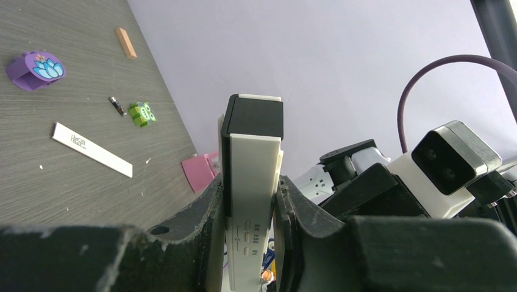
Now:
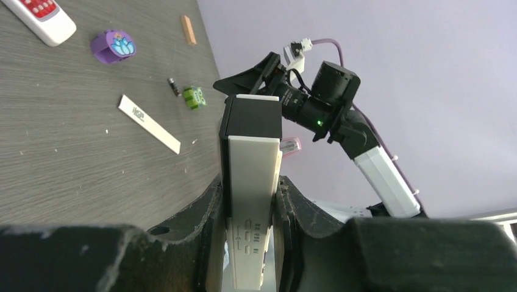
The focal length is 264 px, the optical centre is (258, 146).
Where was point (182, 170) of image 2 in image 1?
[138, 194]
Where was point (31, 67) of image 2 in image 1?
out of view
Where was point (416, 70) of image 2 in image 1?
[356, 64]
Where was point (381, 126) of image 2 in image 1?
[333, 120]
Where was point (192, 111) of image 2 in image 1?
[141, 129]
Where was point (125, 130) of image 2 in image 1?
[64, 162]
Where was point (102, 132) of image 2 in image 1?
[35, 169]
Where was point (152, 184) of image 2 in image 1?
[105, 216]
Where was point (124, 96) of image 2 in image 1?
[58, 124]
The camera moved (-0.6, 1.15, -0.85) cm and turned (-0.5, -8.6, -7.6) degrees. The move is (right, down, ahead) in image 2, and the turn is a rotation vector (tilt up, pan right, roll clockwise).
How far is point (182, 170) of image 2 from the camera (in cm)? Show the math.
Same point in image 1: (138, 194)
Lens distortion: small
Corrected for the turn = (138, 194) rotated by (0.5, 8.6, 7.6) degrees = (178, 176)
Disparity in y = 176 - 170 = 6 px, too small to triangulate
Depth by eye ~ 52.4 cm
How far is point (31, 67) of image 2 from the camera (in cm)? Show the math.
Same point in image 1: out of view, so can't triangulate
Depth by eye ~ 29.9 cm
